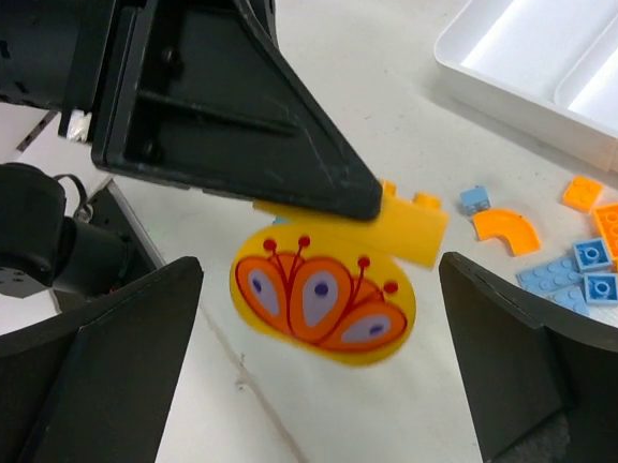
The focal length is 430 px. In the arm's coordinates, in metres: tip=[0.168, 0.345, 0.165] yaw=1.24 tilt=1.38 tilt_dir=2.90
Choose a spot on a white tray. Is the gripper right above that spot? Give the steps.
White tray: at (560, 49)
Where the gripper would land: (319, 263)
Offset right in the image ≈ 0.120 m
Offset up in the image ≈ 0.182 m
Image right, in the arm's axes = (cos(yaw), sin(yaw)) = (cos(1.24), sin(1.24)) = (0.325, 0.946)
Image up, in the arm's axes = (-sin(yaw), cos(yaw)) = (-0.946, 0.325)
Move = offset right × image right + offset up × image up = 0.120 × (0.325, 0.946) + 0.182 × (-0.946, 0.325) = (-0.133, 0.173) m
New position = tip + move = (0.168, 0.345) + (-0.133, 0.173) = (0.035, 0.518) m
Distance to move = √((-0.133)² + 0.173²) = 0.218 m
Lined up (within 0.02 m)? 0.218 ≥ 0.02, so no
